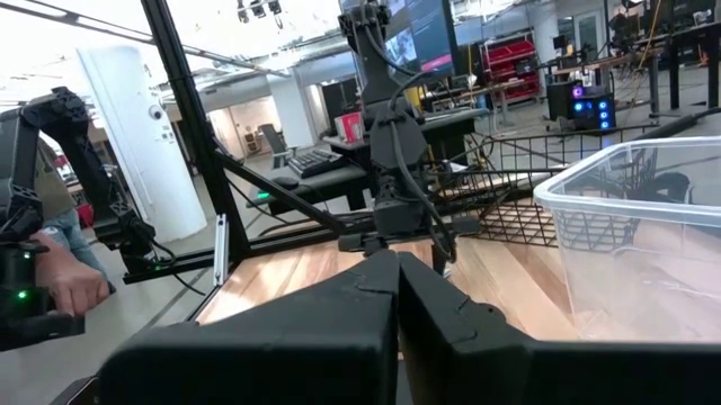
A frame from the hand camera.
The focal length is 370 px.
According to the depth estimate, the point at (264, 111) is 5.1 metres from the camera.
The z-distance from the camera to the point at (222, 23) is 4.7 metres.
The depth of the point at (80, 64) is 3.7 metres.
